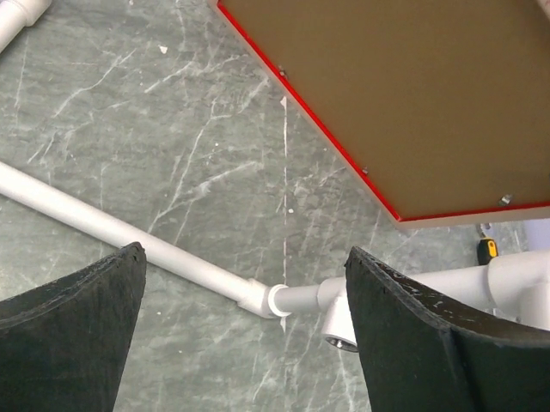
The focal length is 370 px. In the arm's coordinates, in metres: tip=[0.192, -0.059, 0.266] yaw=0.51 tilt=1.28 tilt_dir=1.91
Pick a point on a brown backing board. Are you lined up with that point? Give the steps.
Brown backing board: at (430, 81)
Spot straight below the gripper: (122, 302)
Gap right in the image ≈ 0.224 m
Gap up in the image ≈ 0.210 m
Image right, in the arm's axes = (cos(yaw), sin(yaw)) = (cos(0.51), sin(0.51)) = (0.873, 0.488)
Image up, in the arm's axes = (-sin(yaw), cos(yaw)) = (-0.488, 0.873)
Move = gap right × image right + gap up × image up = 0.224 × (0.873, 0.488) + 0.210 × (-0.488, 0.873) = (0.093, 0.293) m
Goal = tip + move = (0.192, -0.059) + (0.093, 0.293) = (0.285, 0.234) m
Length of the move = √(0.093² + 0.293²) = 0.307 m
Lined up (within 0.02 m)? 0.307 ≥ 0.02, so no
